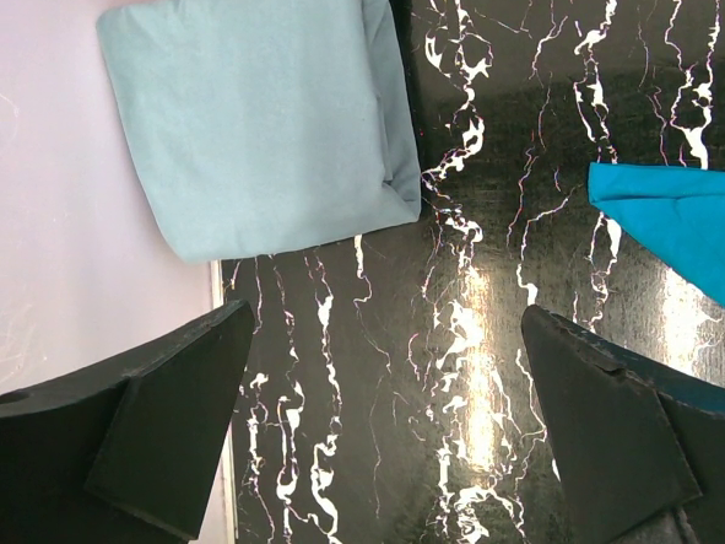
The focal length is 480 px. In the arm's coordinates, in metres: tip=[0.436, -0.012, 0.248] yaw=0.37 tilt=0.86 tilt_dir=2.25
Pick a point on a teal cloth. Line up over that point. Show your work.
Teal cloth: pixel (259, 84)
Spot straight below the gripper: (491, 263)
Offset right in the image ≈ -0.166 m
Offset up in the image ≈ 0.132 m
Image right, in the arm's axes = (cos(yaw), sin(yaw)) = (cos(0.37), sin(0.37)) = (0.932, 0.362)
Image up, in the arm's axes = (-sin(yaw), cos(yaw)) = (-0.362, 0.932)
Move = offset right × image right + offset up × image up = -0.166 × (0.932, 0.362) + 0.132 × (-0.362, 0.932) = (-0.202, 0.063) m
Goal = tip + move = (0.436, -0.012) + (-0.202, 0.063) = (0.234, 0.051) m
Distance to move = √((-0.202)² + 0.063²) = 0.212 m
Lined up before the move (within 0.02 m)? 0.212 ≥ 0.02, so no
